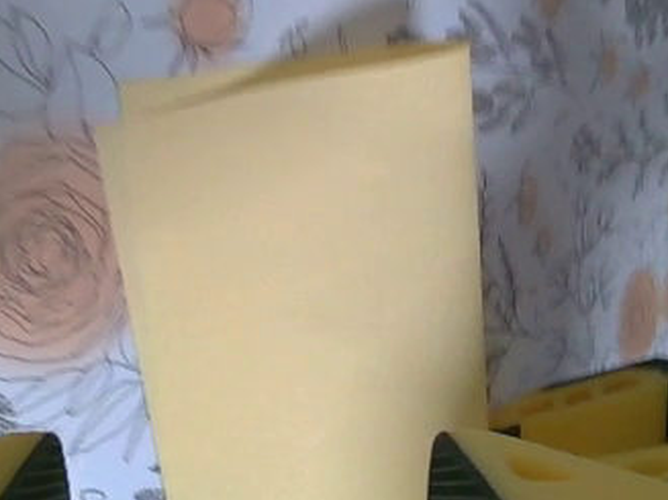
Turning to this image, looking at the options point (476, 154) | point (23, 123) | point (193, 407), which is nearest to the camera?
point (23, 123)

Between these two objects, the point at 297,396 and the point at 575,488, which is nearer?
the point at 575,488

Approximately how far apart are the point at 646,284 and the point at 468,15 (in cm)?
16.5

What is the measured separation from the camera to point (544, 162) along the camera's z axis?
0.258 m

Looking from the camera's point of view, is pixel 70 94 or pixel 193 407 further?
pixel 193 407

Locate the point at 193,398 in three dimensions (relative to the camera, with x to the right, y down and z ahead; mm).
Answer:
(-28, 29, 158)

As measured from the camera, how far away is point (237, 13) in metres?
0.154

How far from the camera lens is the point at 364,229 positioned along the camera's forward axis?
18.4 centimetres

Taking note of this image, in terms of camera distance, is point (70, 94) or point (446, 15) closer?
point (70, 94)

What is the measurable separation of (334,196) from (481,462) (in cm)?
10.0

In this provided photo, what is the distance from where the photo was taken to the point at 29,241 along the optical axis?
0.127 m

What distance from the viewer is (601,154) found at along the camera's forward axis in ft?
0.945

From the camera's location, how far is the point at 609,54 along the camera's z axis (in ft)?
0.934

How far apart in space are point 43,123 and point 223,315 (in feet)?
0.180

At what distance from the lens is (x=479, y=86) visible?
22.4 cm

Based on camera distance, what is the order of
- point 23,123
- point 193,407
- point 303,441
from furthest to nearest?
point 303,441 > point 193,407 > point 23,123

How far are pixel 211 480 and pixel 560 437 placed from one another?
0.356 feet

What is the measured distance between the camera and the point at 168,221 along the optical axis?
0.485 feet

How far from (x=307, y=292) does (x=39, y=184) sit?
0.068 metres

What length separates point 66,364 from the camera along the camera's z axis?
0.136 meters

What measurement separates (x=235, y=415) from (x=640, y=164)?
0.212m

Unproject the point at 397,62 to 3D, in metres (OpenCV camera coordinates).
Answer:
(0.015, -0.044, 0.186)

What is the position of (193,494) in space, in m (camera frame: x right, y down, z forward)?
(-0.029, 0.049, 0.162)
